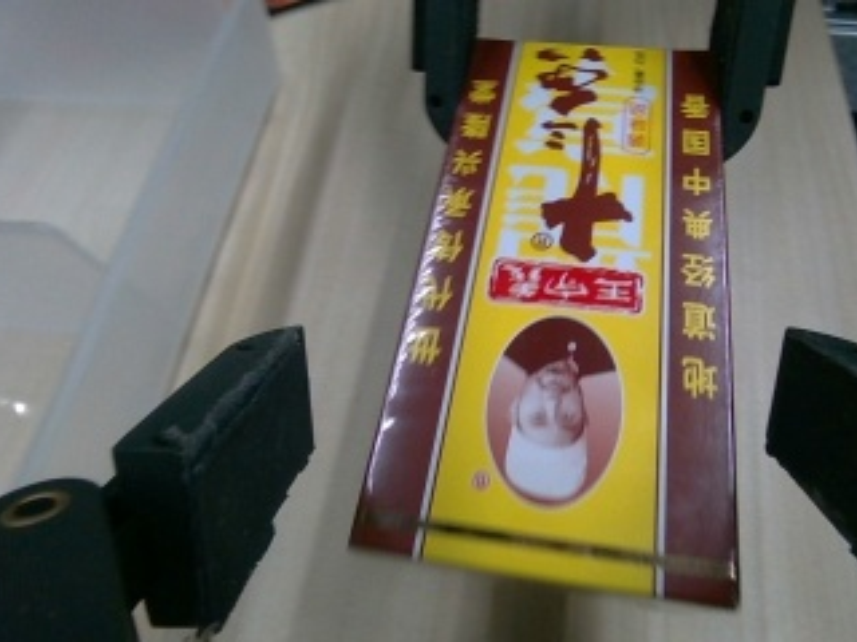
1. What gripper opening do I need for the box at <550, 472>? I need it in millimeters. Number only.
59
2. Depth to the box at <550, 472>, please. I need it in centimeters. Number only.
9.6
